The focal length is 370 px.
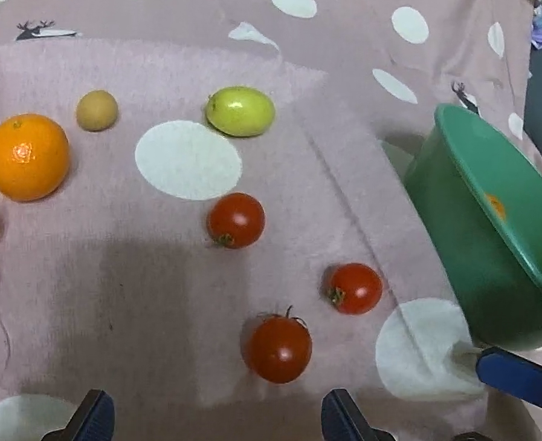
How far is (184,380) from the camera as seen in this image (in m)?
0.145

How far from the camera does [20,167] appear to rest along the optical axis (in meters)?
0.145

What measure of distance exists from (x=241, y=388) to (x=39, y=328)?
94 millimetres

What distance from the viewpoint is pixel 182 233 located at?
192 millimetres

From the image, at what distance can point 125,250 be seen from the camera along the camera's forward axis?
173 millimetres

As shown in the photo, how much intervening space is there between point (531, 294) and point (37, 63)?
0.347 m

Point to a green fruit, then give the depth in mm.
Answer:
(240, 111), 237 mm

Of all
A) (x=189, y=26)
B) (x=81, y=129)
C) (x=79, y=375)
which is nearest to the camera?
(x=79, y=375)

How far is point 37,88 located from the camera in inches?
8.10

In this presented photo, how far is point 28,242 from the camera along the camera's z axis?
0.506 feet

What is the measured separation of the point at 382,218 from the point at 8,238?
21.3 cm

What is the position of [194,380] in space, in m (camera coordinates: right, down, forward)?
(-0.032, 0.068, 0.147)

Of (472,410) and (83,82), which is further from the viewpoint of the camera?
(83,82)

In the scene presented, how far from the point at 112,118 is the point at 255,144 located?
0.098 metres

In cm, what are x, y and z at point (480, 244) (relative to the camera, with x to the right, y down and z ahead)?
(12.4, 0.8, 19.6)

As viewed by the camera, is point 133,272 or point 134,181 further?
point 134,181

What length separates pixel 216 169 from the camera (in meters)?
0.231

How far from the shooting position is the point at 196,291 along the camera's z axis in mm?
174

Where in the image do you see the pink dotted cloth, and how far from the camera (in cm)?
[163,307], 16.3 cm
